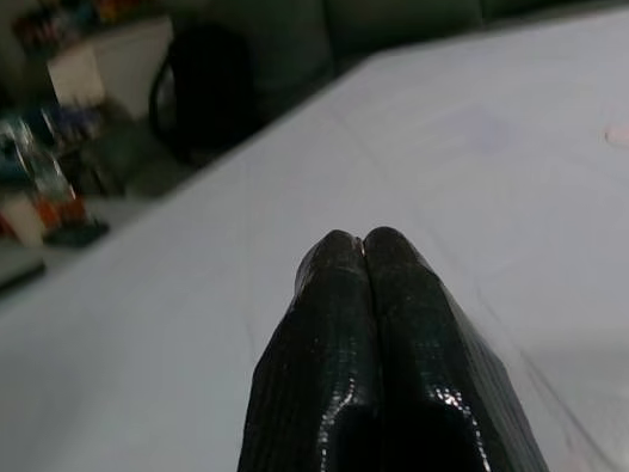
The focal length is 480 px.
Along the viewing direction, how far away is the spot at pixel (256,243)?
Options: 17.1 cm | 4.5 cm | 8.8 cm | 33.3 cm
33.3 cm
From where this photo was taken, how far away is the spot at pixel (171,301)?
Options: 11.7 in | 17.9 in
11.7 in
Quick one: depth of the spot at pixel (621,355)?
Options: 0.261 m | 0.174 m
0.174 m
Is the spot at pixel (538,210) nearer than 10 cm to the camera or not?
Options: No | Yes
No
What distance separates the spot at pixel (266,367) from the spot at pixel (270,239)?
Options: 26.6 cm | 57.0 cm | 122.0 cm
26.6 cm
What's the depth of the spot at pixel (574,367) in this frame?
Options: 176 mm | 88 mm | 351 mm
176 mm
